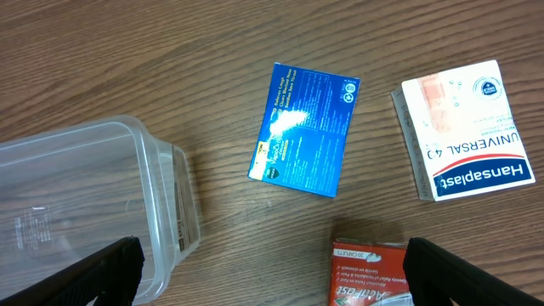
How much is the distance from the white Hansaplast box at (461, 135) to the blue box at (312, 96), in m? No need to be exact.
0.13 m
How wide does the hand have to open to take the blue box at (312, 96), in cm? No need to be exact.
That'd be about 8 cm.
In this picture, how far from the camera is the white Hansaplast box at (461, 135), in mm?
It's roughly 230 mm from the lens.
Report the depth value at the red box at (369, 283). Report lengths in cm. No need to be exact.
Its depth is about 23 cm.
